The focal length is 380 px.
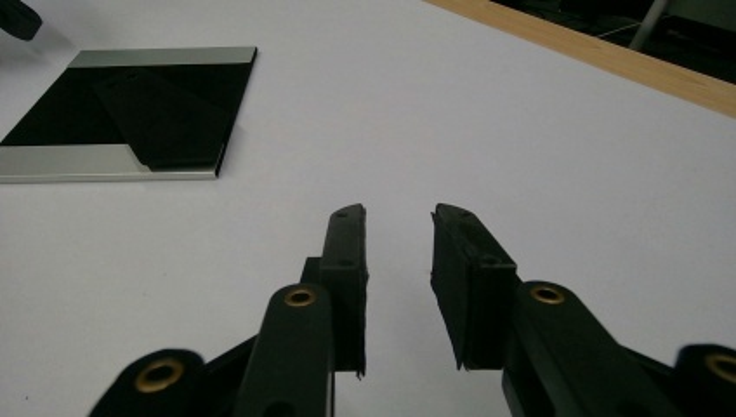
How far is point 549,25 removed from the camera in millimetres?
406

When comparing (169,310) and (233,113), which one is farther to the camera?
(233,113)

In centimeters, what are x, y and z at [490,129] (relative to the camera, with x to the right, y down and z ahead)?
(8.9, -5.7, 26.9)

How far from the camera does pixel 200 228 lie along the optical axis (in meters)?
0.217

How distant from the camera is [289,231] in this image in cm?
21.5

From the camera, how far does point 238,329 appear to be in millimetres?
180

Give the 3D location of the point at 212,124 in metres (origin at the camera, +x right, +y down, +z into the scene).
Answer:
(-0.108, -0.060, 0.264)

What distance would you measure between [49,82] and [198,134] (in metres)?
0.163

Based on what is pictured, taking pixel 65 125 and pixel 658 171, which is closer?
pixel 658 171

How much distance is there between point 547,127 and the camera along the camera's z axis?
0.271 metres

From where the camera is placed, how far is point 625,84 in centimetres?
30.5

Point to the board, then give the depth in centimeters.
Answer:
(131, 112), 27.6 centimeters

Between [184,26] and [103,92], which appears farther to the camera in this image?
[184,26]

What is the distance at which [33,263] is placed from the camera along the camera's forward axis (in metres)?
0.203

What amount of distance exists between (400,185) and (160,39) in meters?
0.281

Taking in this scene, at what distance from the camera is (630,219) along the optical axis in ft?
0.722

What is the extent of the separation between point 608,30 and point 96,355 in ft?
7.013

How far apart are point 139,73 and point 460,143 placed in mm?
266
